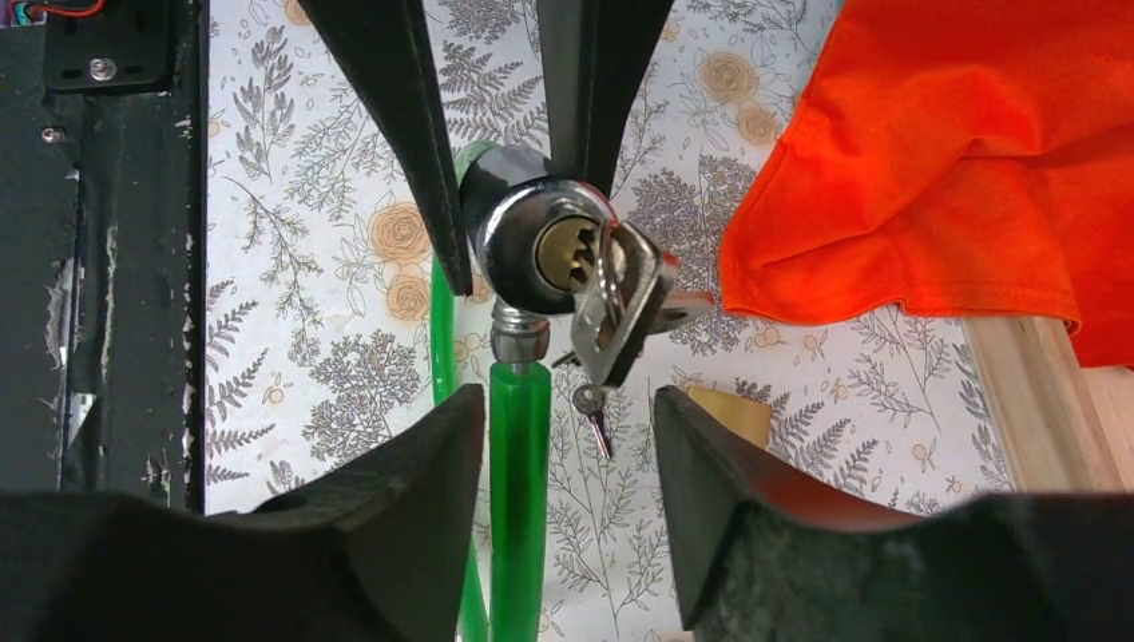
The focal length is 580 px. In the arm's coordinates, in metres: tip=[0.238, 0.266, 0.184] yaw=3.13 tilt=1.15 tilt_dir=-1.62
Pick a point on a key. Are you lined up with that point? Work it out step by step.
Key: at (593, 407)
Spot straight below the gripper: (569, 398)
Gap right in the picture ≈ 0.024 m
Gap up in the picture ≈ 0.022 m
Picture right, in the arm's axes = (cos(yaw), sin(yaw)) = (cos(3.13), sin(3.13)) = (-1.000, 0.012)
Picture up, in the arm's axes = (-sin(yaw), cos(yaw)) = (-0.012, -1.000)
Move = gap right × picture right + gap up × picture up = 0.024 × (-1.000, 0.012) + 0.022 × (-0.012, -1.000) = (-0.024, -0.022) m
Target = tip + move = (0.238, 0.266) + (-0.024, -0.022) = (0.214, 0.244) m
Length of the move = √((-0.024)² + (-0.022)²) = 0.033 m
Lined up (within 0.02 m)? 0.033 ≥ 0.02, so no
